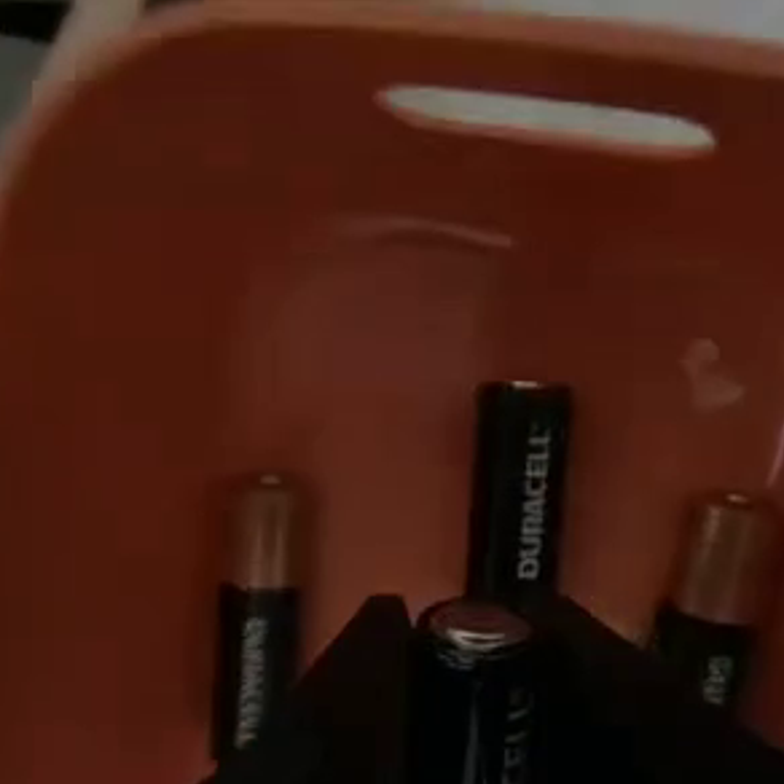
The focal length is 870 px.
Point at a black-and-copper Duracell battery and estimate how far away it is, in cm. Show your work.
Pixel: (731, 557)
Edge pixels: (675, 583), (765, 610)
Span in pixels = √((765 - 675)² + (610 - 583)²) = 94 px
True span ≈ 1.3 cm
Depth = focal length · true span / span in pixels = 870 · 1.3 / 94 = 12.0 cm
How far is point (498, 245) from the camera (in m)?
0.132
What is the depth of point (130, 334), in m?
0.117
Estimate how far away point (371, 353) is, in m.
0.140
